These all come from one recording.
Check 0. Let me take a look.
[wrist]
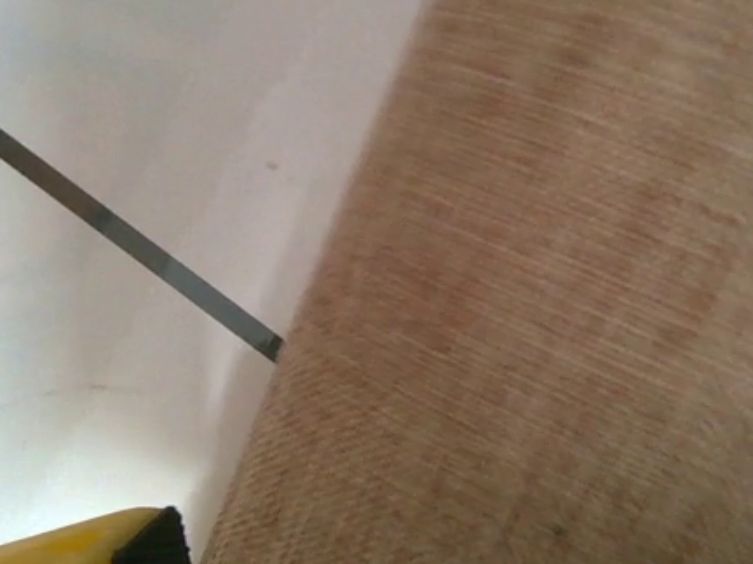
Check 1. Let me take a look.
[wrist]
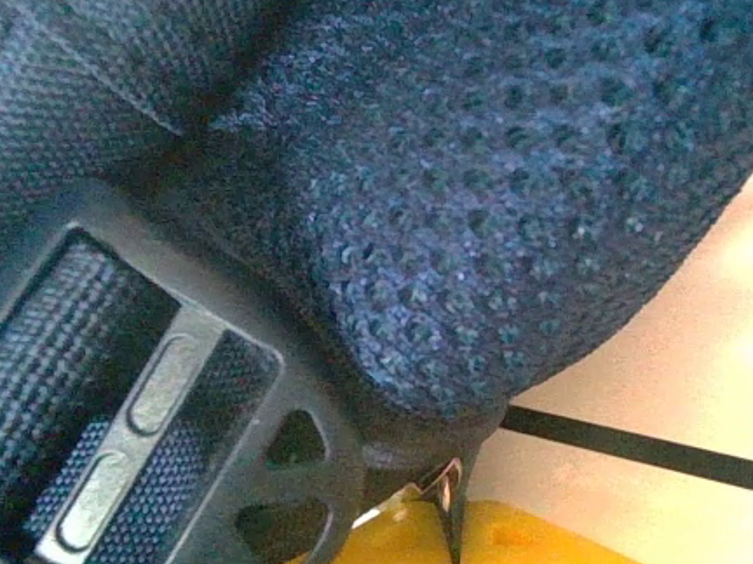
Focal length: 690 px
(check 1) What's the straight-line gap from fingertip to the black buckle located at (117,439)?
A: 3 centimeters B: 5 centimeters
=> B: 5 centimeters
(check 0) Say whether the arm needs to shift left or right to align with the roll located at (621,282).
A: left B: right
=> B: right
